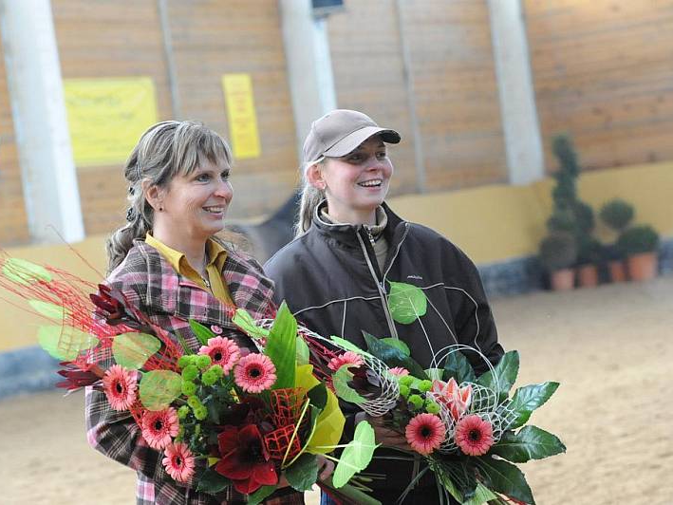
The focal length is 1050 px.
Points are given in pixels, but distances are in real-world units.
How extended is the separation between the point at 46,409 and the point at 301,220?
6.92 metres

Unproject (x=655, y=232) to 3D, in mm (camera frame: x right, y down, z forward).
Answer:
(4560, -292, 15127)

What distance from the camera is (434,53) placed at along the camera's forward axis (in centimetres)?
1579

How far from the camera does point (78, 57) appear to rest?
11576 millimetres

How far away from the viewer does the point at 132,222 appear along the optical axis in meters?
2.47

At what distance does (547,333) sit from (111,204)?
16.4 ft

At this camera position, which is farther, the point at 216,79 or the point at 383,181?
the point at 216,79

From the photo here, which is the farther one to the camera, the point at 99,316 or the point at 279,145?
the point at 279,145

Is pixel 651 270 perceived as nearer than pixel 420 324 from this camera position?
No

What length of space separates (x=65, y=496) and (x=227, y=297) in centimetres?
398

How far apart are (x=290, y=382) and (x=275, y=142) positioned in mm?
11643

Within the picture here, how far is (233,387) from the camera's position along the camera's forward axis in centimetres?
204

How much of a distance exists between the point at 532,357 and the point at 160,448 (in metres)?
7.67

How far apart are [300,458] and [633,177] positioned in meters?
14.6

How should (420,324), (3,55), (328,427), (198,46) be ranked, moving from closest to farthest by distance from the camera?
(328,427)
(420,324)
(3,55)
(198,46)

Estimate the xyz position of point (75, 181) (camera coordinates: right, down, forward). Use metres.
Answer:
(-2.75, -0.74, 11.05)

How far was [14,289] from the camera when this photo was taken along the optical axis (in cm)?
209

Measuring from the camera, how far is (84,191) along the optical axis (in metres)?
11.6

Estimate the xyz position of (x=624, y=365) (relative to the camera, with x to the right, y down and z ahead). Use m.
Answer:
(2.25, 0.89, 8.27)

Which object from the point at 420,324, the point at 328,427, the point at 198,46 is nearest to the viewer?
the point at 328,427

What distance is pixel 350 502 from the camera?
218 cm

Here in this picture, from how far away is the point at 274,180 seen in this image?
13.5m

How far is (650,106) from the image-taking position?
1574cm
